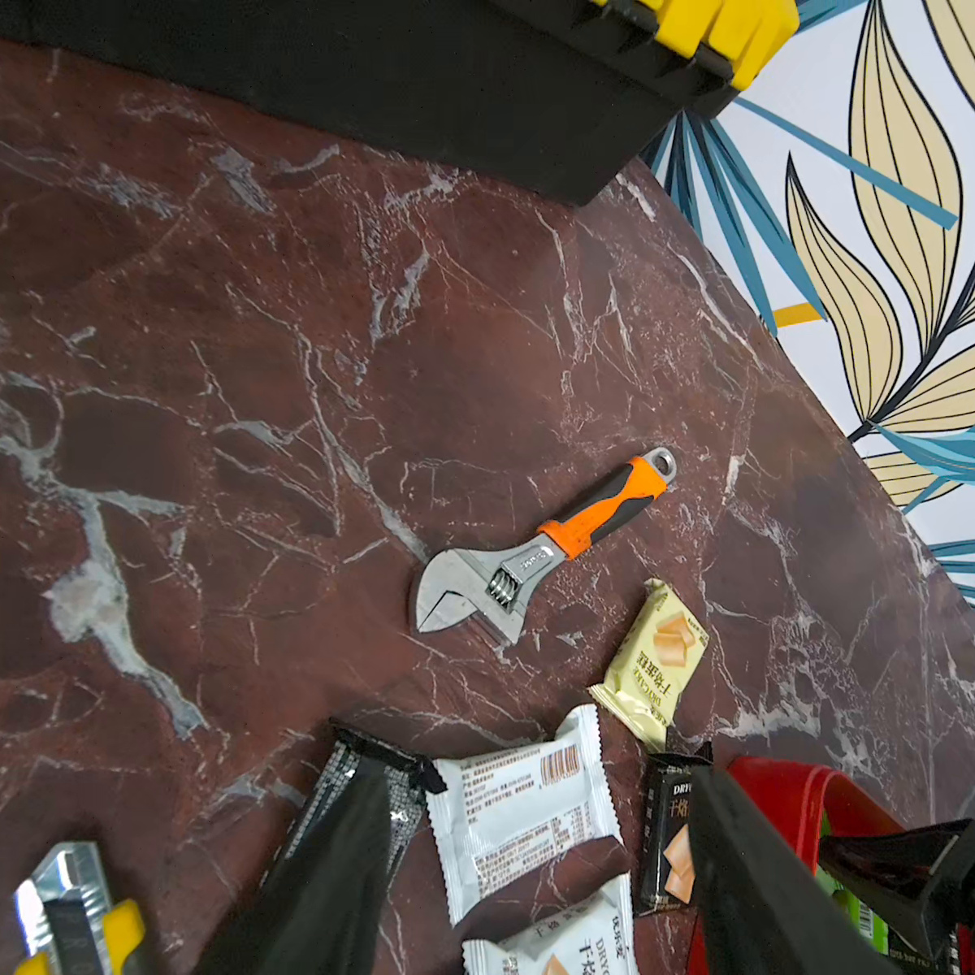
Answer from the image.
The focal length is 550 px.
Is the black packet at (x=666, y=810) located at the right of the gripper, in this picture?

Yes

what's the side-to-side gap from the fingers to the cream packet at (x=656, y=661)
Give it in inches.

2.6in to the right

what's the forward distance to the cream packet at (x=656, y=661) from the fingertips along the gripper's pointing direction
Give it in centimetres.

Approximately 16.7cm

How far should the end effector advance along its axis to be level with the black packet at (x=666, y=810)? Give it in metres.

Approximately 0.117m

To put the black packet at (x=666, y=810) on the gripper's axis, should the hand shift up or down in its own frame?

Down

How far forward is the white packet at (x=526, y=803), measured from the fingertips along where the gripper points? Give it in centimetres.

Approximately 9.3cm

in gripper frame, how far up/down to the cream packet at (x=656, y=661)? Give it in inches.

5.2in down

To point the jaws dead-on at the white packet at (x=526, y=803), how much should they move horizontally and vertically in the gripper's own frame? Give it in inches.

0.2in to the left / 5.4in down

